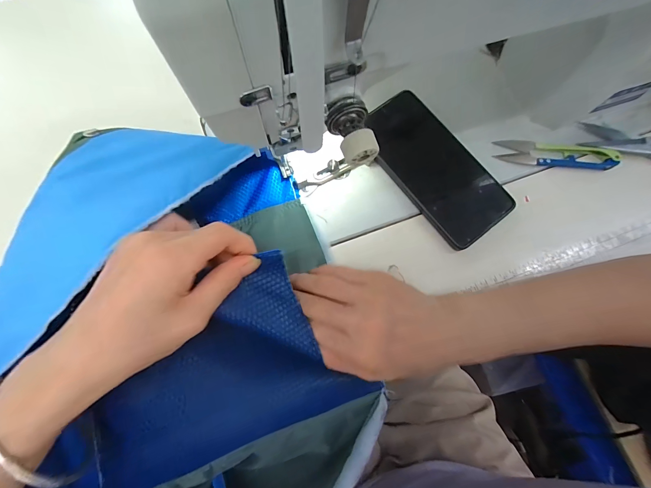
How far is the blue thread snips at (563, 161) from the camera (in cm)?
30.0
